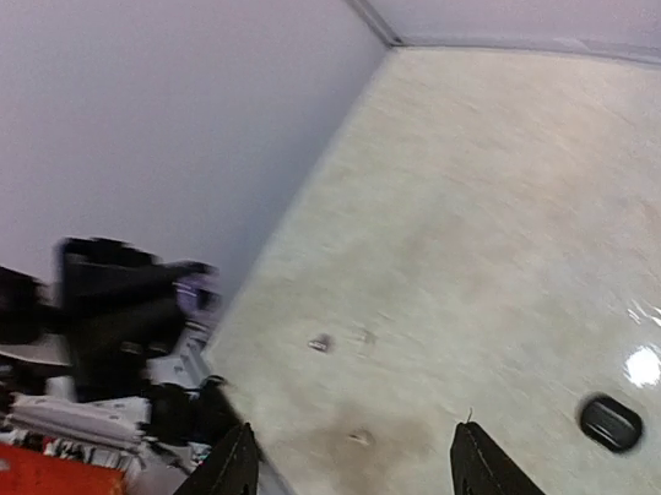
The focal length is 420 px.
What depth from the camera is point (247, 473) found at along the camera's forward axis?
8.8 cm

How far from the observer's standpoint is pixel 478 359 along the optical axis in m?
0.410

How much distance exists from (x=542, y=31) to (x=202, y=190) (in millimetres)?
607

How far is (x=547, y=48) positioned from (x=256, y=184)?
542mm

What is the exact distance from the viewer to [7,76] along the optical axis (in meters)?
0.449

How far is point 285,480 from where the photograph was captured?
50.4 centimetres

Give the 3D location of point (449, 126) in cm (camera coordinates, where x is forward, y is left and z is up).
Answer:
(57.4, -17.2, 17.5)

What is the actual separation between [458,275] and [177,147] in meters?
0.479

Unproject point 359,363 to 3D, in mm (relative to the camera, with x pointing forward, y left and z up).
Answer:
(511, -36, -145)

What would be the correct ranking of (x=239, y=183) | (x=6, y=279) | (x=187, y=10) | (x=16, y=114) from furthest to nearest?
(x=239, y=183) > (x=187, y=10) > (x=16, y=114) > (x=6, y=279)

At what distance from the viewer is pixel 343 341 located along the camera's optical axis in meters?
0.542

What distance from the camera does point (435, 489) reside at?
375mm

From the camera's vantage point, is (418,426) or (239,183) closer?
(418,426)

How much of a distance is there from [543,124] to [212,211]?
54.8 centimetres

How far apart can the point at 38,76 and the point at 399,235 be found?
0.579 m

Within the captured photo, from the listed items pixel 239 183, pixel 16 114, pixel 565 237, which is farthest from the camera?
pixel 239 183

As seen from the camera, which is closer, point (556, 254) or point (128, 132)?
point (556, 254)

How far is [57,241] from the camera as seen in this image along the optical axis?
1.894 ft

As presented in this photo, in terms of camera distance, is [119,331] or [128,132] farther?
[128,132]

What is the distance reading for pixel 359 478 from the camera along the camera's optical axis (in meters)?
0.438

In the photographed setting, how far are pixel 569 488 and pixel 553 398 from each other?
89mm

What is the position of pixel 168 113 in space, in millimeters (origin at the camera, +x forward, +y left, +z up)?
(616, 262, 213)

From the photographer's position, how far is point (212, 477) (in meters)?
0.071
